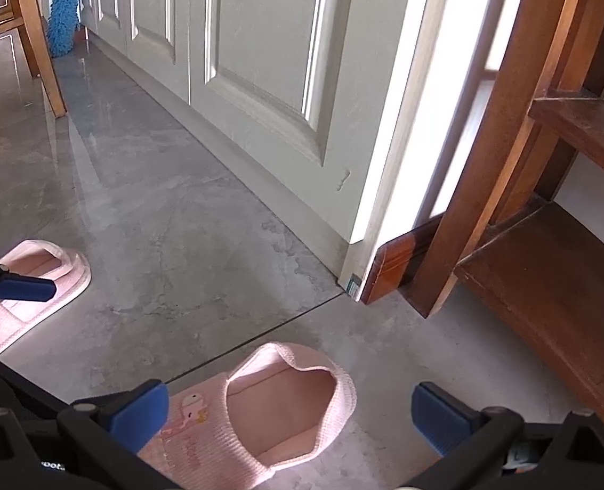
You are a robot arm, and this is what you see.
Measured point to point, the wooden shoe rack seen at (590, 277) and the surface at (261, 338) are 444 mm apart.
The image puts the surface at (449, 263) at a depth of 405 mm.
Between the surface at (372, 226) and the surface at (136, 150), the more distant from the lens is the surface at (136, 150).
The distance between the lens and the surface at (385, 392) is 400 mm.
